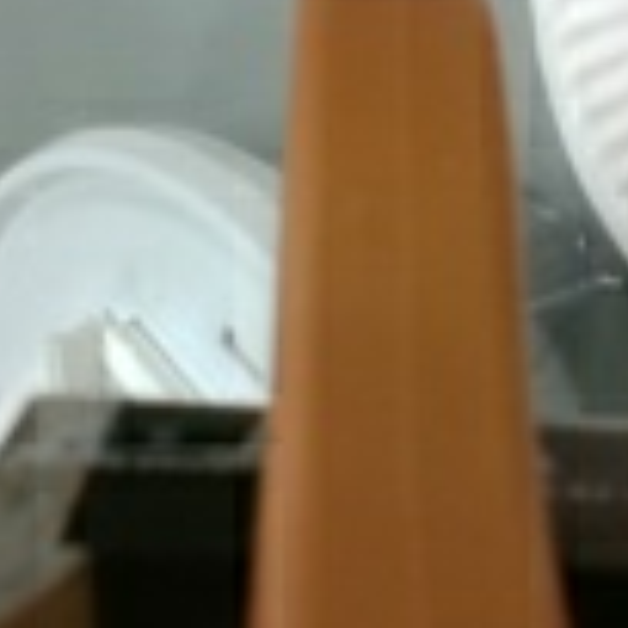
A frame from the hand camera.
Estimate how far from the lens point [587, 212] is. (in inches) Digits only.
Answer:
9.2
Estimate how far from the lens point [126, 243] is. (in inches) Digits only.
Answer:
9.1
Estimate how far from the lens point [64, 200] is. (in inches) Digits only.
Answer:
9.9
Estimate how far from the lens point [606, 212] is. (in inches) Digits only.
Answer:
8.1
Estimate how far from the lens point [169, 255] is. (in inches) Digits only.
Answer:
8.6
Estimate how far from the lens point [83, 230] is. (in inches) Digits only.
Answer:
9.7
